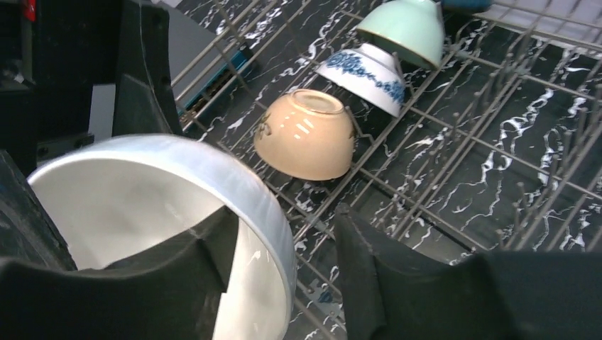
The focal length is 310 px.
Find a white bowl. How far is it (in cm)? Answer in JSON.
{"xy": [358, 67], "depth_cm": 33.5}
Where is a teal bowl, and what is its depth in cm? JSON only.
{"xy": [400, 27], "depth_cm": 35.7}
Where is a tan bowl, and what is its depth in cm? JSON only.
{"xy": [304, 141], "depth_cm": 30.7}
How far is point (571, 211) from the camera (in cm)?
33.2
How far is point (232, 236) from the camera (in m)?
0.126
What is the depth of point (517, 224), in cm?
34.2
